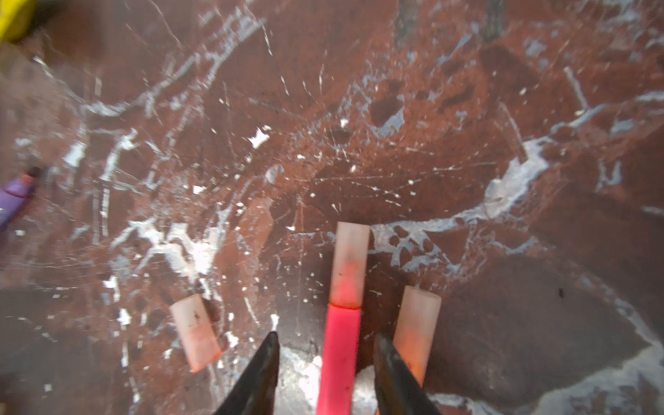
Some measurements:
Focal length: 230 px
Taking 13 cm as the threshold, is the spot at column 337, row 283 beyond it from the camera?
No.
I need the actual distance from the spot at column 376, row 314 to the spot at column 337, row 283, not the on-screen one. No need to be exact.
3 cm.
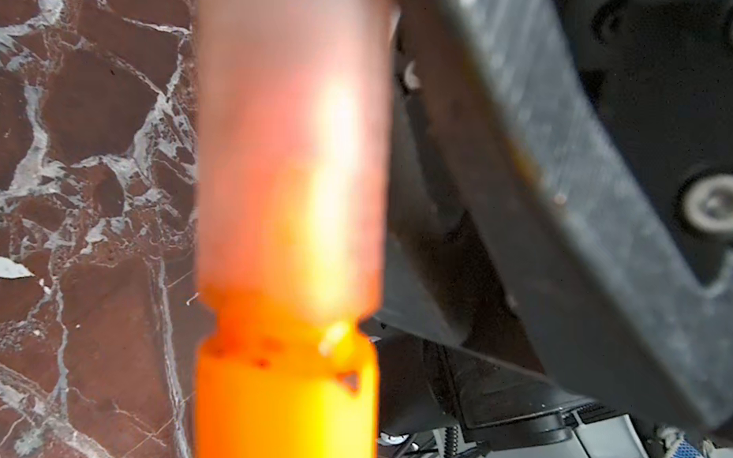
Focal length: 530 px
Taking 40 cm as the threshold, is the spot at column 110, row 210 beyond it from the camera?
No.
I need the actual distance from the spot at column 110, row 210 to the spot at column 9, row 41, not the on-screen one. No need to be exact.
9 cm.
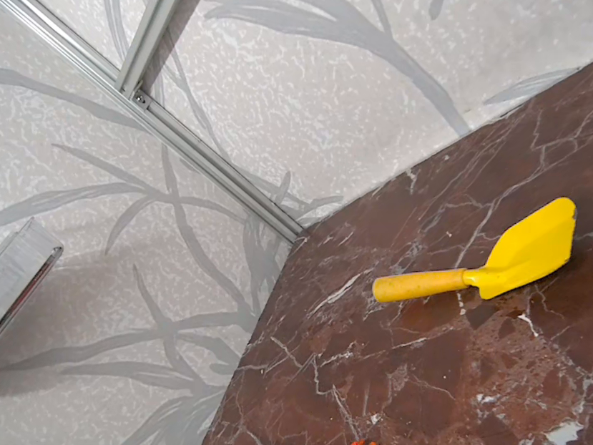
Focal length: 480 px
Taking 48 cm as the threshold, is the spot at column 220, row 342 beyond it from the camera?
Yes.
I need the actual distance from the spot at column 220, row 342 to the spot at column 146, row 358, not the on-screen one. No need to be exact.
14 cm.
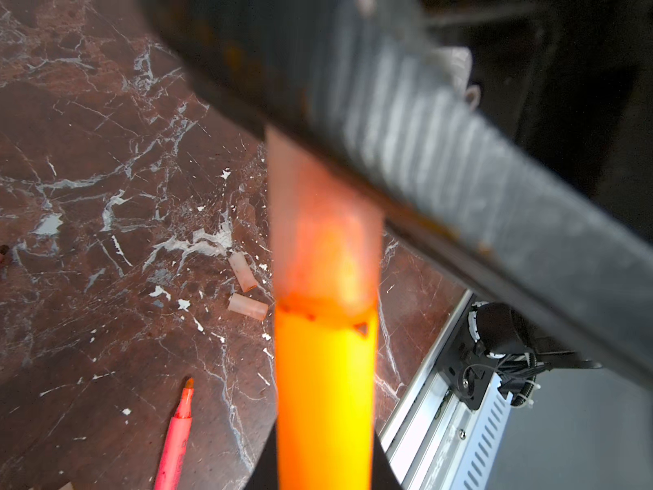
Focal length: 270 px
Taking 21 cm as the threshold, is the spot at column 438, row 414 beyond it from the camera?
Yes.
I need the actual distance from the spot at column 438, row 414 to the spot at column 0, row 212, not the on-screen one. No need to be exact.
46 cm.
